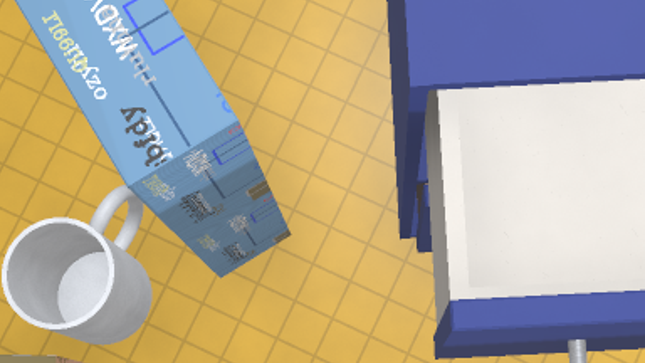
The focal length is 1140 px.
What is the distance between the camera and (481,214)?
0.589m

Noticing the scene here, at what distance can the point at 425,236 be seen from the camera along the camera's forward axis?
0.692 m

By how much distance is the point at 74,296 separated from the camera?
2.506 feet

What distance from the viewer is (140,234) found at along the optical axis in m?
0.775

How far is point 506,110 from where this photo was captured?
1.972 ft

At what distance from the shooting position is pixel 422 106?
466 mm
